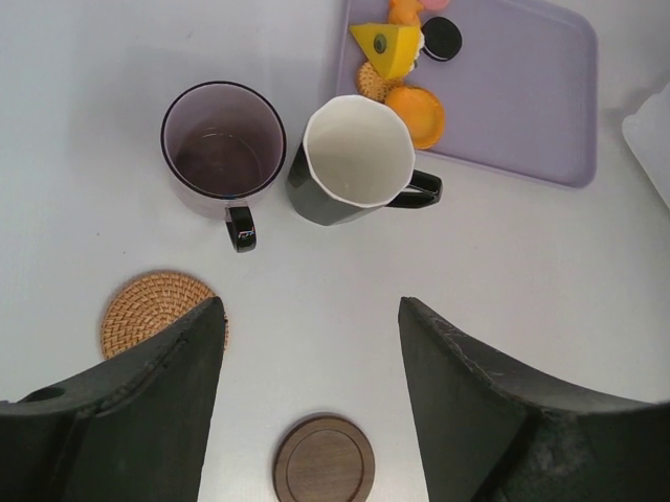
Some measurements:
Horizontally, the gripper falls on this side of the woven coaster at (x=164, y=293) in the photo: right
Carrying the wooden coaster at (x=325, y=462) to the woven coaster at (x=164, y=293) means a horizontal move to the left in the frame.
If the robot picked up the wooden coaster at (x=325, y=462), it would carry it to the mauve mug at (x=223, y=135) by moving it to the left in the frame.
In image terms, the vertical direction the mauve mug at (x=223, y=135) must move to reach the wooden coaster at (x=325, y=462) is down.
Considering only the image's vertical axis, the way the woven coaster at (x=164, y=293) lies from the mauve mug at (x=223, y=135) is down.
